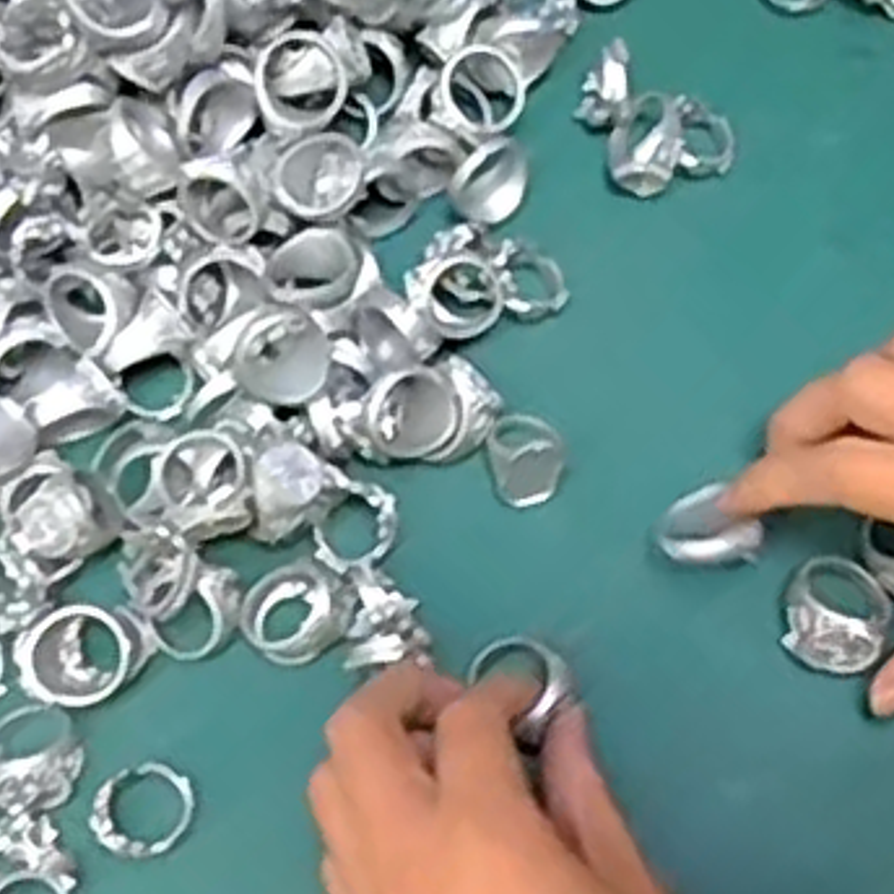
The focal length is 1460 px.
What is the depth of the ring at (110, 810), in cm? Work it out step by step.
Endpoints: (90, 808), (196, 808)
Real size ≈ 2.7 cm
Size in the image = 196 − 90 = 106 px
Depth = focal length × real size ÷ size in the image = 1460 × 2.7 ÷ 106 = 37.2 cm
